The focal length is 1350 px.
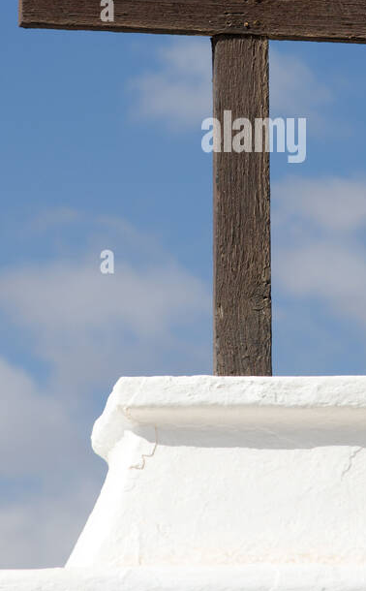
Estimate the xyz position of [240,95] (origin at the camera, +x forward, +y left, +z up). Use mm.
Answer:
(4143, -177, 618)

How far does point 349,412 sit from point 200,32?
1256 mm

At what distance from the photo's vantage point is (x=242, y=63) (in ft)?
13.6

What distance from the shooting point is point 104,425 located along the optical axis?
13.7 ft

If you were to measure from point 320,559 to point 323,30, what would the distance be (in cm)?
164

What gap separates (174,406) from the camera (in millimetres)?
3849

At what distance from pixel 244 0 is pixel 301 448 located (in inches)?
55.0

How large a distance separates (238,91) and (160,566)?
144 centimetres

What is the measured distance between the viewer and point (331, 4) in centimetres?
425

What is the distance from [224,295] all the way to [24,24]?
1.02 m

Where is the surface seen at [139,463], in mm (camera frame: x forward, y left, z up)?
(3879, 120, -472)

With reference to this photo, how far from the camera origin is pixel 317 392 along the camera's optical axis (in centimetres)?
385

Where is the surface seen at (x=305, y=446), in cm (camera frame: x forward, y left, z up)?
(393, -35, -43)

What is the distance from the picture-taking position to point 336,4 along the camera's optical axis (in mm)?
4253

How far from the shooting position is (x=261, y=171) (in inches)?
161

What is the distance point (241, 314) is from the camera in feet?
13.2

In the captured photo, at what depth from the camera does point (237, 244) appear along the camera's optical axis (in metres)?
4.05

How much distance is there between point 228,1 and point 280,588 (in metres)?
1.82
